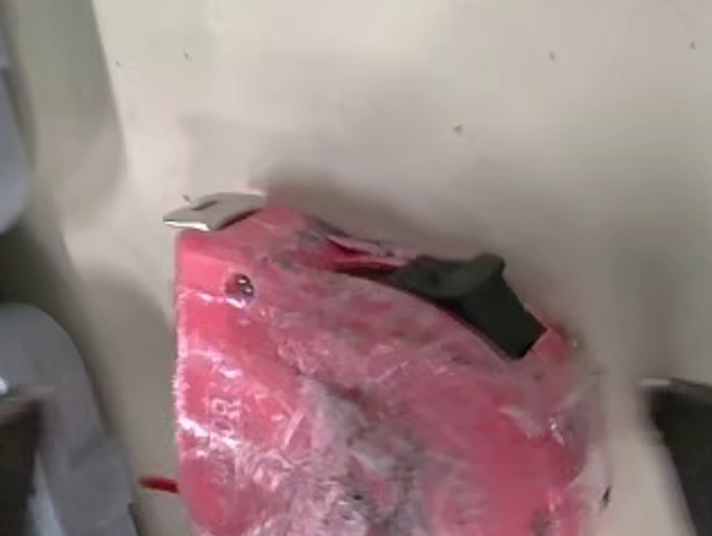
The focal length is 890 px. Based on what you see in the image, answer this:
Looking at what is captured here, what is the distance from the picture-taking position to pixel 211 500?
0.116 meters

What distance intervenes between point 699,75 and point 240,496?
0.072 meters

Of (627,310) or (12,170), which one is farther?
(12,170)

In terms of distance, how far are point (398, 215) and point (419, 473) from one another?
33mm

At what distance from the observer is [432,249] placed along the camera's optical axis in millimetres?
113

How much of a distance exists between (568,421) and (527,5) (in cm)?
4.5

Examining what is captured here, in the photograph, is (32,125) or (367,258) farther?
(32,125)

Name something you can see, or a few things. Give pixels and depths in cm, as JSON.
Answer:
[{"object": "red tape measure", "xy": [387, 478], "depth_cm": 10.1}]

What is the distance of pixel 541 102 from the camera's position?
10.1cm

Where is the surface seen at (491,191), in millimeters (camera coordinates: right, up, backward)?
(16, 9, -107)

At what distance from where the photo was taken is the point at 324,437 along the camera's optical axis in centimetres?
10.4

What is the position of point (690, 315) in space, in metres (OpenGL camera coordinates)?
(0.036, -0.005, -0.100)

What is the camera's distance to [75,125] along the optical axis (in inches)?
5.28

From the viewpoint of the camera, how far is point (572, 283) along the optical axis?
0.105 metres

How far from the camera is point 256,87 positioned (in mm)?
119

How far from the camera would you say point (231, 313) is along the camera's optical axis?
0.109 metres

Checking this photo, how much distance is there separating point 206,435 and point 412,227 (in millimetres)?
38
